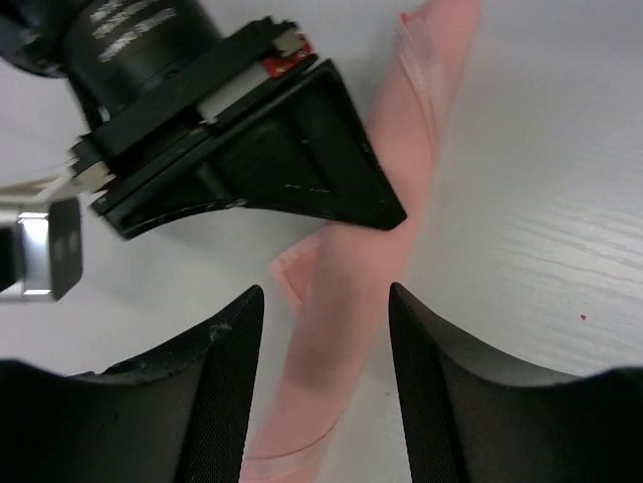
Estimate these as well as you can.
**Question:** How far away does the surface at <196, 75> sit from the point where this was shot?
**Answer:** roughly 12.9 centimeters

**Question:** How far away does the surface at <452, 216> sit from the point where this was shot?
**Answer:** roughly 19.7 centimeters

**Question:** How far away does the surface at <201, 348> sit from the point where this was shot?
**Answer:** roughly 8.9 centimeters

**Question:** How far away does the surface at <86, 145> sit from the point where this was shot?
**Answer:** roughly 12.4 centimeters

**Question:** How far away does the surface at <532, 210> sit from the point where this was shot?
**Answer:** roughly 18.4 centimeters

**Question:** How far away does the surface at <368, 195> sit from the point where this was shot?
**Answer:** roughly 17.3 centimeters

